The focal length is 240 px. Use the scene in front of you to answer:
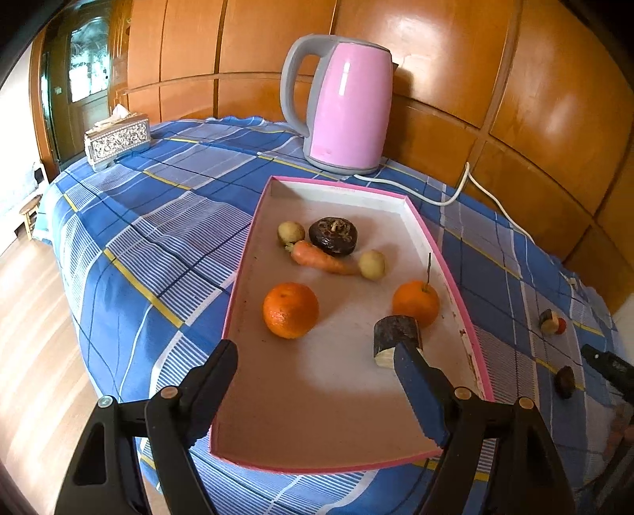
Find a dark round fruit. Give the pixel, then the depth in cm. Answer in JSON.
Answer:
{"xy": [333, 235], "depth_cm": 22.5}

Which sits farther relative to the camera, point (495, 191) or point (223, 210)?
point (495, 191)

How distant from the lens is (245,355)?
0.157 metres

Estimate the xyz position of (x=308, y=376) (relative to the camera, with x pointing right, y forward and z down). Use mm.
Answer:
(-5, 154, 68)

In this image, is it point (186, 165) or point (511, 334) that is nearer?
point (511, 334)

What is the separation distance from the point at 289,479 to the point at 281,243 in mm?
204

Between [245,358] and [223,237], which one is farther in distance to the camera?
[223,237]

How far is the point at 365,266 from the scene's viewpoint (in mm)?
213

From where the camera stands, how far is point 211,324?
16.9 centimetres

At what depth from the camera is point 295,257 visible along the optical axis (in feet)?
0.695

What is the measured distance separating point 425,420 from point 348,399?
0.084 metres

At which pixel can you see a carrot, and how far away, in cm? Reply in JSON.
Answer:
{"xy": [321, 258], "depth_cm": 21.2}

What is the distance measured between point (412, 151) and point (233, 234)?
440 mm

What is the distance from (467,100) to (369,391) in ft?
1.797

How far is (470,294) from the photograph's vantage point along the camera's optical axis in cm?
24.0

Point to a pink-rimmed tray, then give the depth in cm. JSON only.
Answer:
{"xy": [448, 280], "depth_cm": 20.3}

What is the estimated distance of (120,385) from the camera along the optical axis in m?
0.150

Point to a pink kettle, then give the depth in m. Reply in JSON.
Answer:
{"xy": [345, 107], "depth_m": 0.302}

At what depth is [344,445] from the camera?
0.124 m

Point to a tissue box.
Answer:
(117, 139)

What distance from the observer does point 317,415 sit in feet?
0.446

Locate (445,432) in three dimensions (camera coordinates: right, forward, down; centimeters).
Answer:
(4.1, 5.6, 4.9)
